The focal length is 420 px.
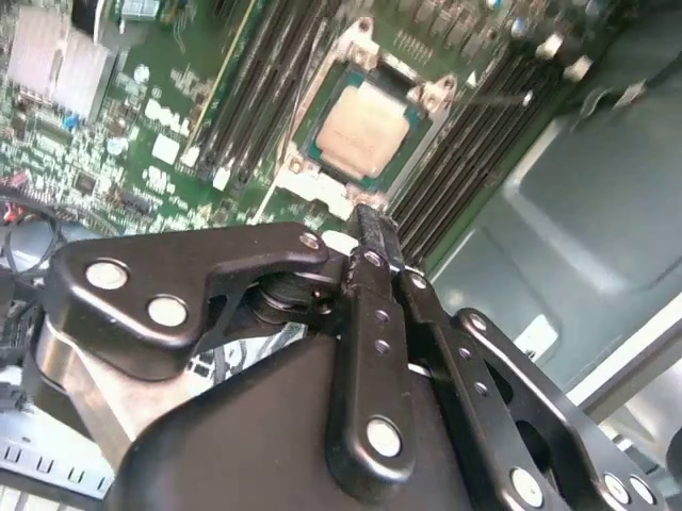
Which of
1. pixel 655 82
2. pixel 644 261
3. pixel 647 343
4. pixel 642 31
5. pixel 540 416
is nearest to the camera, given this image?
pixel 540 416

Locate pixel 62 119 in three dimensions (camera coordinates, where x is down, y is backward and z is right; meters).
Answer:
(-0.079, -0.246, -0.163)

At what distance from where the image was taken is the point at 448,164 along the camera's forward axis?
0.256 metres

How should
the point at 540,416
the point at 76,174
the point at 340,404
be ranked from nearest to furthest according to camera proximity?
1. the point at 340,404
2. the point at 540,416
3. the point at 76,174

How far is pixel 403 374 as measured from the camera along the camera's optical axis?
7.7 centimetres

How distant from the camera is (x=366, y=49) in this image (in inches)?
8.84

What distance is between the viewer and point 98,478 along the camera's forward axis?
265 millimetres

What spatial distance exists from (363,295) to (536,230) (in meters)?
0.155

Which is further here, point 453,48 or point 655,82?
point 453,48

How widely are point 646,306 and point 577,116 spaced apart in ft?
0.448

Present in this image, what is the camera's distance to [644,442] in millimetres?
286

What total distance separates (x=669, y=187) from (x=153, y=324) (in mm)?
189

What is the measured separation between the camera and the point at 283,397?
2.67 inches

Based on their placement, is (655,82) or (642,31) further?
(642,31)

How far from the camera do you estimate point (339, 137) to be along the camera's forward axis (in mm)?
244

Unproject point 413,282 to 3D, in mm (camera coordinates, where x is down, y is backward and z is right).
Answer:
(9, -127, 22)

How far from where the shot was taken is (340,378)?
73 mm

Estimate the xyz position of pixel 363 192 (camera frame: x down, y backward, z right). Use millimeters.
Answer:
(-38, -263, 15)

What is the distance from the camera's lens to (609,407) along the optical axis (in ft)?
0.471

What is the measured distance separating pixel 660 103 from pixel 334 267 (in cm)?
17.5

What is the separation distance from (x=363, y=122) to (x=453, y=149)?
5.8 centimetres

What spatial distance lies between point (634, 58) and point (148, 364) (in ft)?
0.844

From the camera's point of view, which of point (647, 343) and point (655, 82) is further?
point (655, 82)
